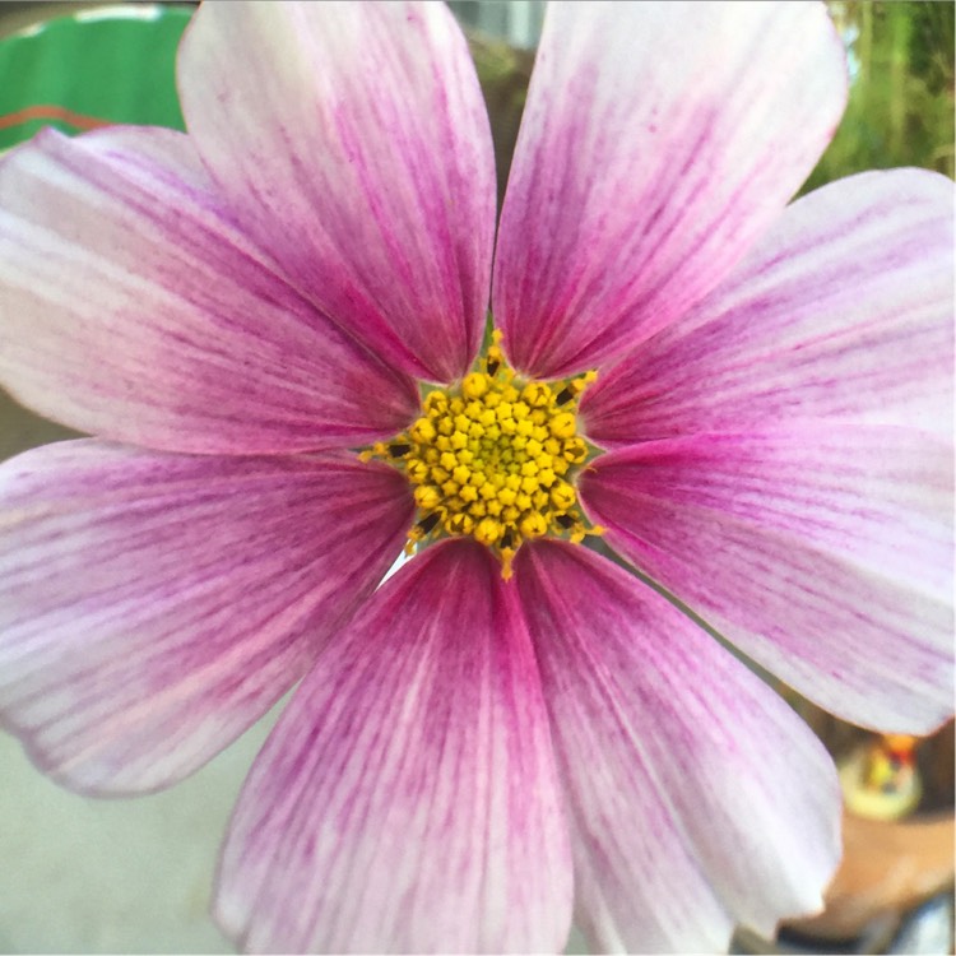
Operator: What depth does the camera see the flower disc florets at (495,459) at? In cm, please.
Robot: 12.0
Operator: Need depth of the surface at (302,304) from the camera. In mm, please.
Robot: 112
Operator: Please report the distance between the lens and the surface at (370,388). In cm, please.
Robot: 11.8
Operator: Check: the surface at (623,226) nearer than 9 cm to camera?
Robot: No.
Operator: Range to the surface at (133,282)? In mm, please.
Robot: 108
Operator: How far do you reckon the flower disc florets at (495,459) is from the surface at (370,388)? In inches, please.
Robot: 0.5
